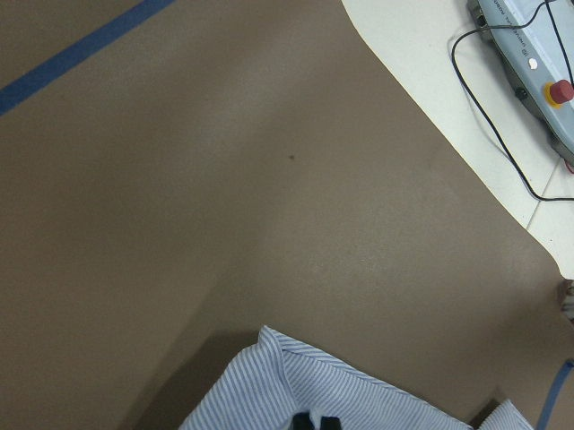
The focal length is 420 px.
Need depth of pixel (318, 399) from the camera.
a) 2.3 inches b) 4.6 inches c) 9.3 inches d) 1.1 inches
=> c
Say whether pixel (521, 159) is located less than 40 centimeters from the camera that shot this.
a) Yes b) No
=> b
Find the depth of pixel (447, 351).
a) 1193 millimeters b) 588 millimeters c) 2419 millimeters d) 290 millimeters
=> d
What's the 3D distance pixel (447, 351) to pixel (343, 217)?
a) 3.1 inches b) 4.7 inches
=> b
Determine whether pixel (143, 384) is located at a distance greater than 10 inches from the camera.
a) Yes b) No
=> b
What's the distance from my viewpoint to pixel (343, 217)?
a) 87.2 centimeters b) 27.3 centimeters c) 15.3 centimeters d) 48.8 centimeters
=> b
